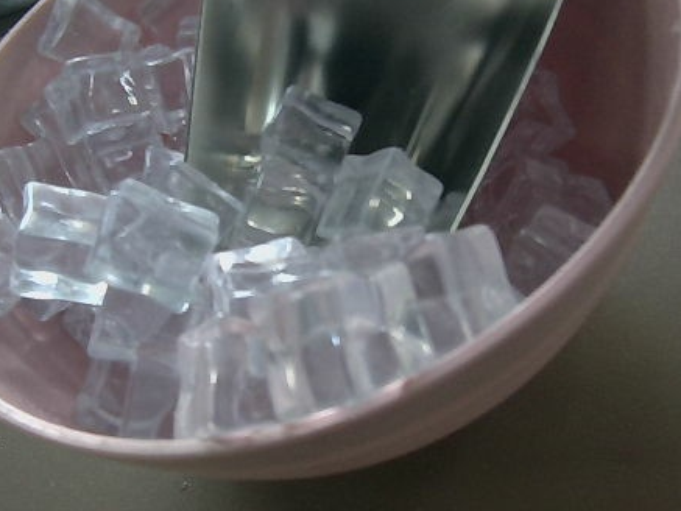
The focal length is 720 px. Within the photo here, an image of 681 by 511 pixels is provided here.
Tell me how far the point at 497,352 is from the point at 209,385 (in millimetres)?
52

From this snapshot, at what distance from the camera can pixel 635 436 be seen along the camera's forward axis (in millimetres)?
201

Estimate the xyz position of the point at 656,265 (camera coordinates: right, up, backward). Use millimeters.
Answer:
(96, -3, -227)

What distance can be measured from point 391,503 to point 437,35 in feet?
0.427

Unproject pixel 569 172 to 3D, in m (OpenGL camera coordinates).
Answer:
(0.062, 0.022, -0.200)

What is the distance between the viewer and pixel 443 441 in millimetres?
215

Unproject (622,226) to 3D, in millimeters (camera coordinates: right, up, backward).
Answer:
(44, 5, -117)

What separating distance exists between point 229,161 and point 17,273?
0.227 feet

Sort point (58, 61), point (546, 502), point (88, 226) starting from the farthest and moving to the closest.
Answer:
point (58, 61) → point (546, 502) → point (88, 226)

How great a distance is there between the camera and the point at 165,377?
0.151 metres

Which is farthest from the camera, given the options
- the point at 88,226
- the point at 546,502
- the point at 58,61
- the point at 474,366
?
the point at 58,61

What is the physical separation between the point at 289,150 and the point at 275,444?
0.333 ft

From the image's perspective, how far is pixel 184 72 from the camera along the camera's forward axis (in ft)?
0.771

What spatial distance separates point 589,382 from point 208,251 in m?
0.116

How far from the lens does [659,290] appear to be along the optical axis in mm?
222

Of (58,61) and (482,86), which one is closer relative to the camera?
(482,86)

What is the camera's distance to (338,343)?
0.132m

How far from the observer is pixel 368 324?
133mm

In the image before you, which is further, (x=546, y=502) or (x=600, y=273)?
(x=546, y=502)

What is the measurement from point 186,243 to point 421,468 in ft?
0.317

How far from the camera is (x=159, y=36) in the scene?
240mm

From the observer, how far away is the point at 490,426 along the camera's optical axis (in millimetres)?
214

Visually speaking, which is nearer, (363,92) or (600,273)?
(600,273)
